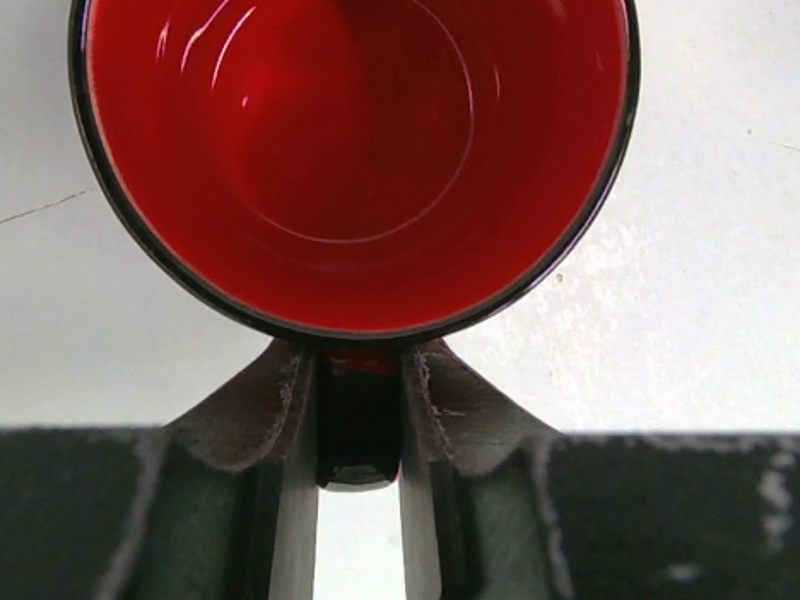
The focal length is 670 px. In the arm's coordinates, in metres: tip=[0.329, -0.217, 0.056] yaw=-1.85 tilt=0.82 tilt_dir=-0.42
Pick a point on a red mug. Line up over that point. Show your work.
Red mug: at (356, 38)
Going straight down, the gripper lands at: (363, 318)
Gap right in the picture ≈ 0.000 m
Gap up in the picture ≈ 0.065 m
Picture right, in the arm's axes = (cos(yaw), sin(yaw)) = (cos(-1.85), sin(-1.85)) = (-0.276, -0.961)
Picture up, in the arm's axes = (-sin(yaw), cos(yaw)) = (0.961, -0.276)
Move = gap right × picture right + gap up × picture up = 0.000 × (-0.276, -0.961) + 0.065 × (0.961, -0.276) = (0.062, -0.018) m
Goal = tip + move = (0.329, -0.217) + (0.062, -0.018) = (0.391, -0.235) m
Distance to move = √(0.062² + (-0.018)²) = 0.065 m
Lined up before the move (within 0.02 m)? 0.065 ≥ 0.02, so no
